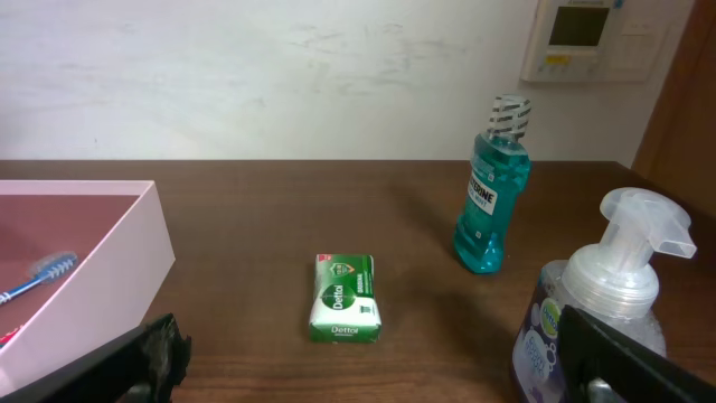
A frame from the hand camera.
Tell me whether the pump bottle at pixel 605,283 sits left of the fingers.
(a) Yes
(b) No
(b)
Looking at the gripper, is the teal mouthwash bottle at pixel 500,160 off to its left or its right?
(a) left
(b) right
(b)
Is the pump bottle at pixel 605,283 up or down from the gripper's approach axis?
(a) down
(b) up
(a)
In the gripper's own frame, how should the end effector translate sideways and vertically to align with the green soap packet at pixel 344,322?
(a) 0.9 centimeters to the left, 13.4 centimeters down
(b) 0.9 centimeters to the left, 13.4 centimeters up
(a)
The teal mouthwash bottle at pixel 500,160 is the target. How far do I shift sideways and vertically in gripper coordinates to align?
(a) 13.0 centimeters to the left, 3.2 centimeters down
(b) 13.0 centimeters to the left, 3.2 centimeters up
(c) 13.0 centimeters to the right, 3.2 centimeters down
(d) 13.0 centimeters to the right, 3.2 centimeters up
(c)
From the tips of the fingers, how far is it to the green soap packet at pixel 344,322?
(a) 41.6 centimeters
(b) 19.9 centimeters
(b)
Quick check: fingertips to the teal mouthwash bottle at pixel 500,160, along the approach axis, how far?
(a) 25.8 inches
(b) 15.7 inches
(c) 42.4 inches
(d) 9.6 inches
(d)
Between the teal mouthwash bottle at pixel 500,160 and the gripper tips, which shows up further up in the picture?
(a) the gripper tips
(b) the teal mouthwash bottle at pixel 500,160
(b)
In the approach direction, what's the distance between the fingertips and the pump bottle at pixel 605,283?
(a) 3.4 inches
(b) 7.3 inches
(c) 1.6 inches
(a)
